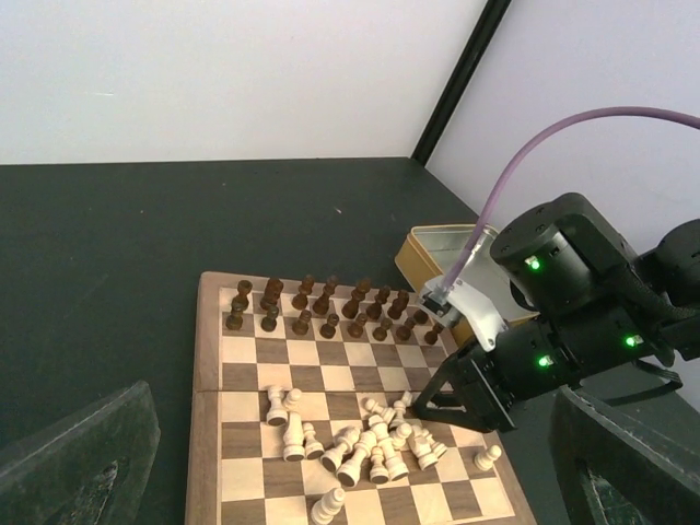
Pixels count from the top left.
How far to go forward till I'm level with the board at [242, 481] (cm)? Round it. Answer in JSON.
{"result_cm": 14}
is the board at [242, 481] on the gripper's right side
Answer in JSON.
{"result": false}
